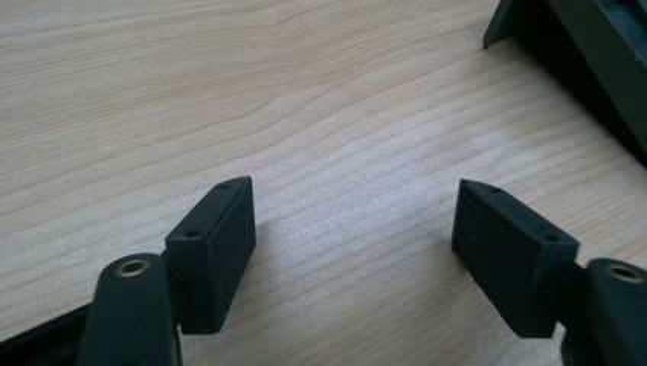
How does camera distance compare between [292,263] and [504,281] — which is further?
[292,263]

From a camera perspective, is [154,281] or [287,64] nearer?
[154,281]

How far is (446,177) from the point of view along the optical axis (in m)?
0.121

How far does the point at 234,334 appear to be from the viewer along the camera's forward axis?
0.095 metres

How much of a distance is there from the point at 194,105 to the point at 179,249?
0.089 metres

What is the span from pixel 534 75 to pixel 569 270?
0.116 metres

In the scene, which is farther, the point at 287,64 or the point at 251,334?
the point at 287,64

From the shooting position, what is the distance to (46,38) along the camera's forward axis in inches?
6.09

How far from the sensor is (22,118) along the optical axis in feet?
0.431

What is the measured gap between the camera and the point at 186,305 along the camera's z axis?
66mm

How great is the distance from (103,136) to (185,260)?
3.68 inches

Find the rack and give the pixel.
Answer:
(580,52)

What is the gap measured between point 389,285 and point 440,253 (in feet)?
0.066

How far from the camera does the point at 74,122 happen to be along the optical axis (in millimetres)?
131

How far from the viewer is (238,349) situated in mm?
94

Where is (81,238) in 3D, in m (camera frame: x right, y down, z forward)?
(-0.080, 0.018, 0.108)

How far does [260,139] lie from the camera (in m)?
0.128

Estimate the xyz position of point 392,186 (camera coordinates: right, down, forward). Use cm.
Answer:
(2.5, 0.1, 11.9)
